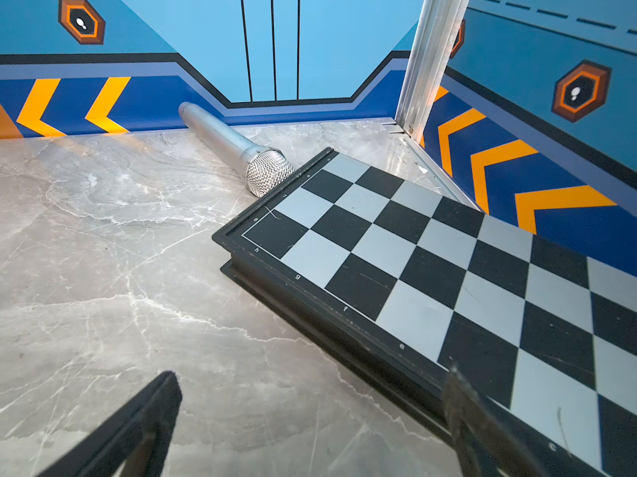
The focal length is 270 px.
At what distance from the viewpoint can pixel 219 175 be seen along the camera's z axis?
0.996 feet

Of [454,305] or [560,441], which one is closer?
[560,441]

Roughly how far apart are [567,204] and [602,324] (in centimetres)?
14.4

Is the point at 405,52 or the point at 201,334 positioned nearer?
the point at 201,334

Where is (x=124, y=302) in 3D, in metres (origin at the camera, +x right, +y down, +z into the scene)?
(-0.144, 0.044, 0.194)

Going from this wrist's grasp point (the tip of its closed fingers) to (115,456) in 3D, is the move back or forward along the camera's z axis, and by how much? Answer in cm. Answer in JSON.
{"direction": "back", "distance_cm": 3.0}

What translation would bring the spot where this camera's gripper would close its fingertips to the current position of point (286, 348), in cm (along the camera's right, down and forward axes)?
(-1.9, 2.0, 8.5)

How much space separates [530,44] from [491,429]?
35.0 centimetres

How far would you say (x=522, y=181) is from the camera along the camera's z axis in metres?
0.306

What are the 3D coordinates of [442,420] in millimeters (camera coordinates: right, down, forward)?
(69, 95, 153)

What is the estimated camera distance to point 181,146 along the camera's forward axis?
1.109 ft

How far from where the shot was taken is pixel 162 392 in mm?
85

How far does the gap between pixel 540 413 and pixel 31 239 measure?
375 millimetres

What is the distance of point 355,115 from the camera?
46.2 cm

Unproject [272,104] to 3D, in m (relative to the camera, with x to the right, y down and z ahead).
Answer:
(-0.074, -0.197, 0.417)

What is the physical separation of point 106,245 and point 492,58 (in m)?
0.448

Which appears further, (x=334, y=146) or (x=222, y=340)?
(x=334, y=146)

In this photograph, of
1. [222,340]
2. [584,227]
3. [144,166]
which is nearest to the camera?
[222,340]

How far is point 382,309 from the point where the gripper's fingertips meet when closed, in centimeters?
7.9

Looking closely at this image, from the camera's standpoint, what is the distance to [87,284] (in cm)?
20.0

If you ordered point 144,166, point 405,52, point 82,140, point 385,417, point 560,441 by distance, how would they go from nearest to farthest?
point 560,441
point 385,417
point 144,166
point 82,140
point 405,52

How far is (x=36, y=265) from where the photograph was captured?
0.207 meters

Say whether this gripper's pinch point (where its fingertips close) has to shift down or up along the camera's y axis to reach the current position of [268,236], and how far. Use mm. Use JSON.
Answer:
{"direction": "up", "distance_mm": 51}

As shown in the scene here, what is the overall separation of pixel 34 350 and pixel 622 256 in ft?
1.457

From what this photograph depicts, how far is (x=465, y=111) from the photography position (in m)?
0.369

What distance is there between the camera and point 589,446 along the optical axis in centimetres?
12.5

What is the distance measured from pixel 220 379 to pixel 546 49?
388 millimetres
